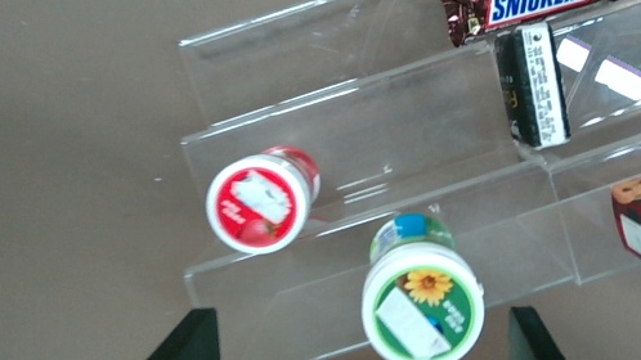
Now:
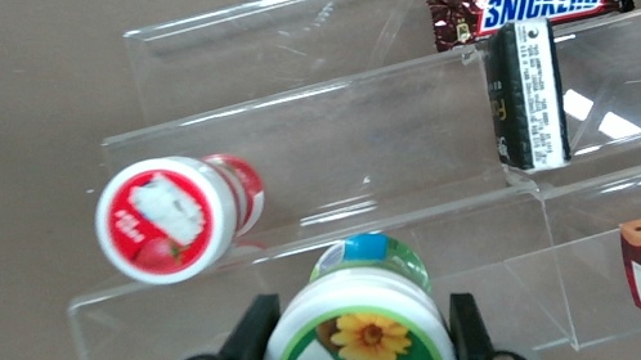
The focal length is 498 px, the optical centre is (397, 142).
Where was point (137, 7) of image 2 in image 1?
[183, 16]
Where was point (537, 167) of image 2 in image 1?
[544, 145]
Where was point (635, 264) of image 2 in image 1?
[622, 217]
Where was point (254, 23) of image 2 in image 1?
[290, 27]
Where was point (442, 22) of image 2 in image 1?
[455, 17]
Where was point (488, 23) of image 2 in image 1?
[495, 17]
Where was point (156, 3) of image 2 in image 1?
[200, 11]
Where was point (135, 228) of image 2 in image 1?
[238, 213]
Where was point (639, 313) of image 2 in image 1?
[626, 253]
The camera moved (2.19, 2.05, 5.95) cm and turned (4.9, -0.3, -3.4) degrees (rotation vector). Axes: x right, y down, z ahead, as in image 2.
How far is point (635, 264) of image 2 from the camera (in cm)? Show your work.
Same point in image 1: (622, 217)
Lens distortion: small
Corrected for the turn = (622, 217) rotated by (-4.9, 0.3, 3.4) degrees = (623, 275)
Shift in x = 623 - 635 = -12 px
Pixels from centre = 623 - 397 = 226 px
Depth = (focal length · move right - pixels from centre · move ahead) / shift = (498 · 2.19 - 226 · 5.95) / (-12) = (1090.62 - 1344.7) / (-12) = -254.08 / (-12) = 21.2 cm
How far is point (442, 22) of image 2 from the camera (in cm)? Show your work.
Same point in image 1: (455, 17)
Lens distortion: small
Corrected for the turn = (455, 17) rotated by (-4.9, 0.3, 3.4) degrees = (463, 65)
Shift in y = 65 - 22 = 43 px
Pixels from centre = 65 - 142 = -77 px
Depth = (focal length · move down - pixels from centre · move ahead) / shift = (498 · 2.05 - (-77) · 5.95) / 43 = (1020.9 - (-458.15)) / 43 = 1479.05 / 43 = 34.4 cm
